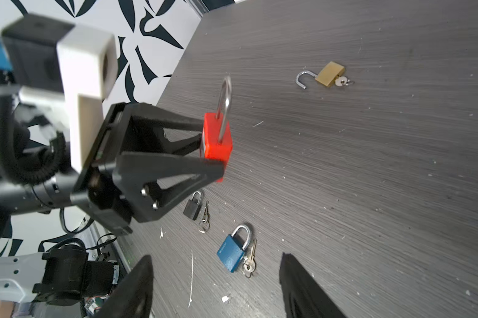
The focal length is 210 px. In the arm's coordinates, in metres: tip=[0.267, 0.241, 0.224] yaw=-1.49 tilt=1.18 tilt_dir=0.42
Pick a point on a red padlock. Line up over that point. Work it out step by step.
Red padlock: pixel (216, 146)
Going straight down, the gripper lands at: (334, 282)
Gap right in the picture ~ -0.015 m
Gap up in the picture ~ 0.076 m
Picture right, in the arm's axes = (cos(yaw), sin(yaw)) = (cos(-1.49), sin(-1.49)) = (0.081, -0.997)
Picture up, in the arm's axes = (-sin(yaw), cos(yaw)) = (0.997, 0.081)
Move = gap right * picture right + gap up * picture up = -0.015 * (0.081, -0.997) + 0.076 * (0.997, 0.081) = (0.075, 0.021) m
Goal = tip + move = (0.267, 0.241) + (0.075, 0.021) = (0.342, 0.262) m
Distance to move = sqrt(0.075**2 + 0.021**2) = 0.078 m
Lined up already (within 0.02 m)? 0.078 >= 0.02, so no
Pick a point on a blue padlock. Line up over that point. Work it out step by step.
Blue padlock: pixel (230, 253)
Going straight down, the gripper lands at: (334, 282)
Gap right in the picture ~ -0.130 m
Gap up in the picture ~ 0.039 m
Picture right, in the arm's axes = (cos(yaw), sin(yaw)) = (cos(-1.49), sin(-1.49)) = (0.081, -0.997)
Picture up, in the arm's axes = (-sin(yaw), cos(yaw)) = (0.997, 0.081)
Move = gap right * picture right + gap up * picture up = -0.130 * (0.081, -0.997) + 0.039 * (0.997, 0.081) = (0.028, 0.133) m
Goal = tip + move = (0.267, 0.241) + (0.028, 0.133) = (0.295, 0.374) m
Distance to move = sqrt(0.028**2 + 0.133**2) = 0.136 m
Lined up already (within 0.02 m)? 0.136 >= 0.02, so no
